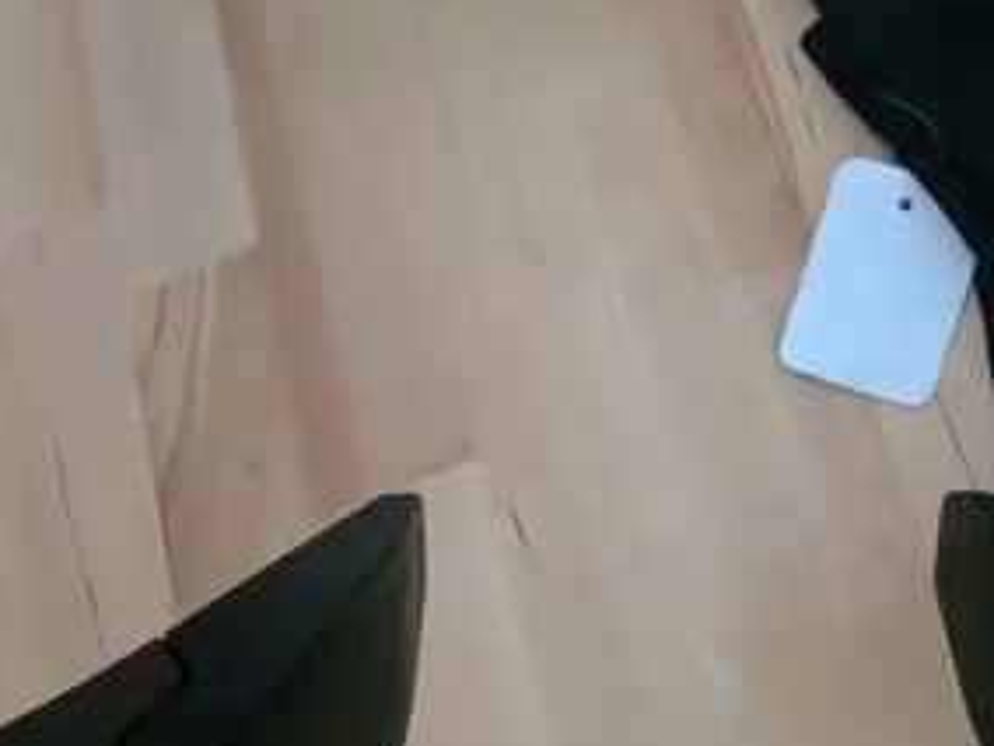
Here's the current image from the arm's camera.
Looking through the camera, the white tag located at column 873, row 281 is about 25.9 centimeters away.
The real-world width of the white tag located at column 873, row 281 is close to 3.7 centimeters.
